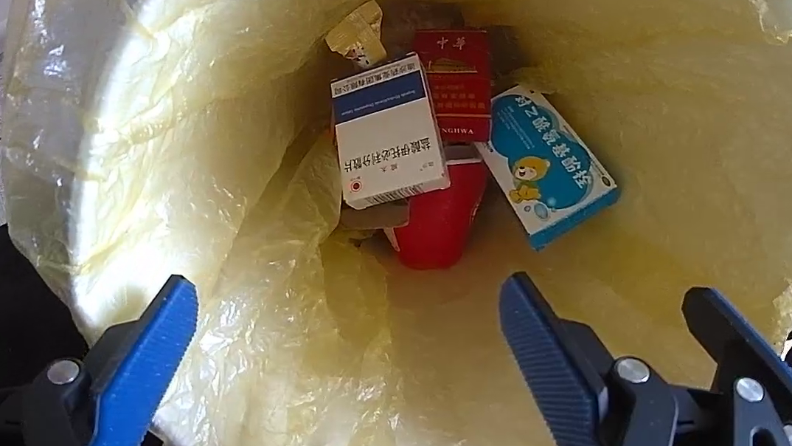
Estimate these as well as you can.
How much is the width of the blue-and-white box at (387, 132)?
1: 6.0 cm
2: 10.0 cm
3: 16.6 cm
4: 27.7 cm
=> 1
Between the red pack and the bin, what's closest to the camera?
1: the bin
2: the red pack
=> 1
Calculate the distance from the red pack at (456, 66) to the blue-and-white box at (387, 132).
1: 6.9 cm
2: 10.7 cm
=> 1
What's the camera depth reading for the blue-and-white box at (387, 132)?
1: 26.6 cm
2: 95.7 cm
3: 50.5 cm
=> 1
